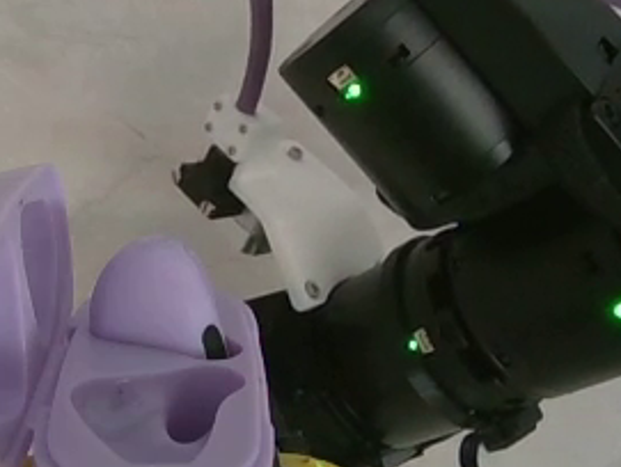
The depth at the spot at pixel column 420, row 367 is 27 centimetres.
The estimated depth of the spot at pixel column 372, row 449 from the camera is 30 centimetres.
Out of the spot at pixel column 500, row 49 and the spot at pixel column 612, row 456, the one further from the camera is the spot at pixel column 612, row 456.
The spot at pixel column 136, row 310 has a depth from the camera of 9 centimetres.
From the lens, the spot at pixel column 280, row 177 is about 31 centimetres away.
The segment joining the spot at pixel column 500, row 49 and the spot at pixel column 140, row 424 has a length of 17 centimetres.
